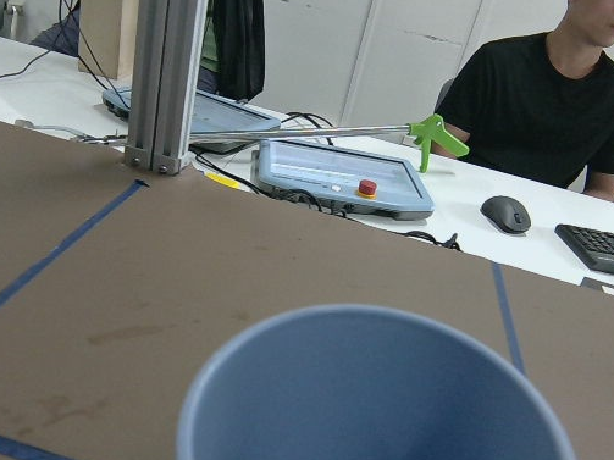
From the viewpoint of this photo, point (3, 187) is 538 mm away.
Comparing point (585, 237) with point (408, 149), the nearer to the camera is point (585, 237).
In this image, the depth of point (55, 104) is roughly 1047 mm.
Measured in 3D, the distance from point (55, 104) to point (535, 370) is 942 mm.
In the real scene, point (79, 404) and point (585, 237) are separated by 917 mm, point to point.
